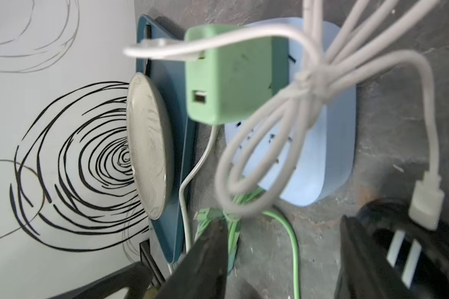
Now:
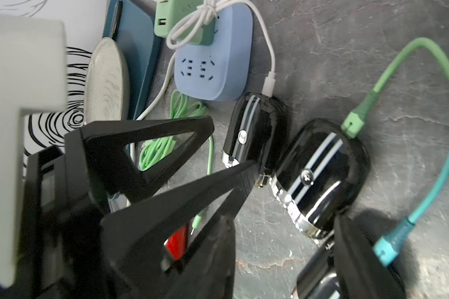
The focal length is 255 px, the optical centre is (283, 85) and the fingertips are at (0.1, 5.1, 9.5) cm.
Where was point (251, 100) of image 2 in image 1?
[396, 240]
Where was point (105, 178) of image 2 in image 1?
out of view
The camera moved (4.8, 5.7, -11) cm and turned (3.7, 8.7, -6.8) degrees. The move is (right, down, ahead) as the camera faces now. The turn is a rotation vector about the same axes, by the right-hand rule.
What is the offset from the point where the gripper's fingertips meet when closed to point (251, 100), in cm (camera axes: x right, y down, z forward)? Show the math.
In image 1: (396, 240)
Lens distortion: small
With the camera's turn undone = (396, 240) rotated by (-3.7, -8.7, 6.8) degrees = (337, 265)
Disparity in y = 265 − 100 = 165 px
Pixels from centre = 265 − 85 = 180 px
Depth = (focal length × move down − pixels from centre × move ahead) ÷ disparity = (255 × 5.7 − 180 × (-11)) ÷ 165 = (1453.5 − (-1980)) ÷ 165 = 3433.5 ÷ 165 = 20.8 cm
Right of the camera ≈ -2.7 cm
Down from the camera ≈ 1.1 cm
Offset = (right, down, depth) − fingertips = (-2.7, 1.1, 20.8) − (0.1, 5.1, 9.5) = (-2.8, -4.0, 11.3) cm
Between the fingers? no
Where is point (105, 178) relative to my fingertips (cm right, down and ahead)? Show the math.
In image 1: out of view, so can't triangulate
Depth by eye ≈ 16.2 cm
Right of the camera ≈ -11.4 cm
Down from the camera ≈ 5.5 cm
Offset = (right, down, depth) − fingertips = (-11.4, 5.5, 16.2) − (0.1, 5.1, 9.5) = (-11.5, 0.4, 6.7) cm
Between the fingers? no
